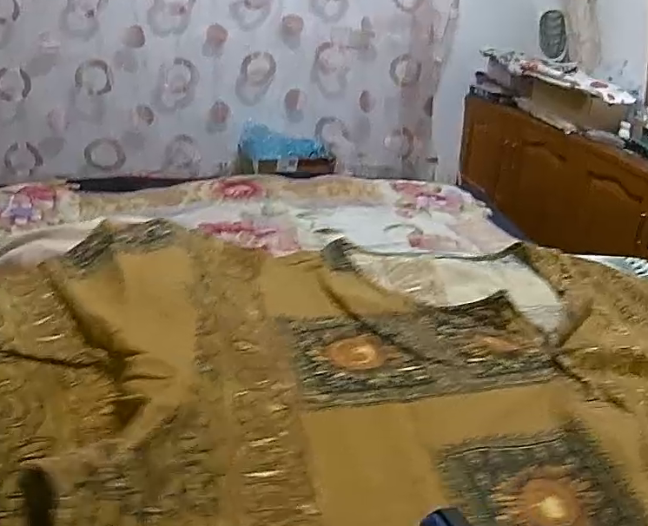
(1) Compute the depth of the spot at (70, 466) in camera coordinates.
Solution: 0.17 m
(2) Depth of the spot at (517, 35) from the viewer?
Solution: 2.28 m
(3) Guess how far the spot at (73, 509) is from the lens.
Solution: 0.16 m
